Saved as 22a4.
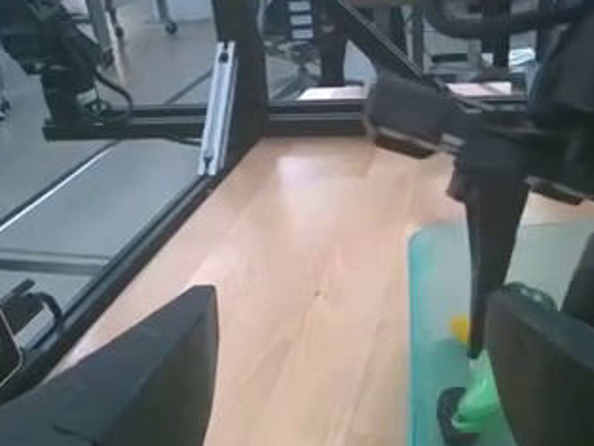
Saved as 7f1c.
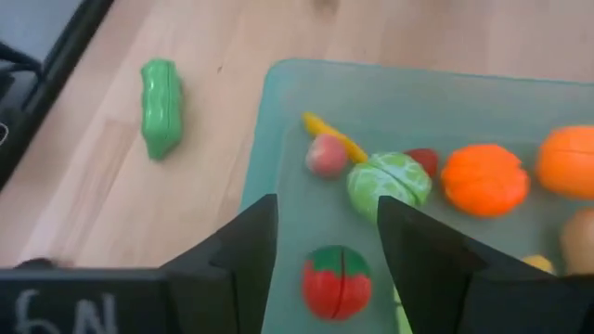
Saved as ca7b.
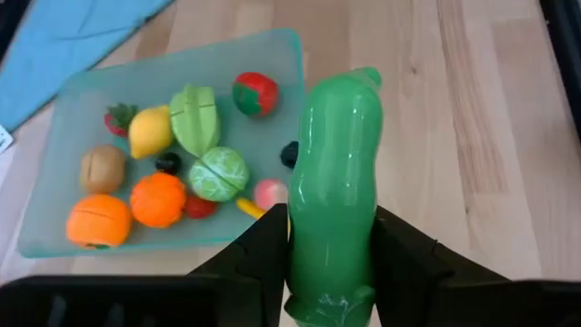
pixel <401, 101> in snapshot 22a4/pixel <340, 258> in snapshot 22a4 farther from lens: Pixel <340, 258> in snapshot 22a4.
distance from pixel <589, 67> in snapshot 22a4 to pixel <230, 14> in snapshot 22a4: 0.49m.
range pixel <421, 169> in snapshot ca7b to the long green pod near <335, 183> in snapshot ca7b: 0.21m.
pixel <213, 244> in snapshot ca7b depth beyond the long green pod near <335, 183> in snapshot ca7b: 0.20m.
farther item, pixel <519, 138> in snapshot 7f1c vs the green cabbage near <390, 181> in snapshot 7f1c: Pixel <519, 138> in snapshot 7f1c.
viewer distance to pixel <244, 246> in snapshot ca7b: 0.07m.
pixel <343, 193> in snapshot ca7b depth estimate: 0.08m.
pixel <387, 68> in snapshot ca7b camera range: 0.31m.
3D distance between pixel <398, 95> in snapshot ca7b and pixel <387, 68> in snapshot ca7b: 0.03m.
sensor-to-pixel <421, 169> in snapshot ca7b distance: 0.27m.
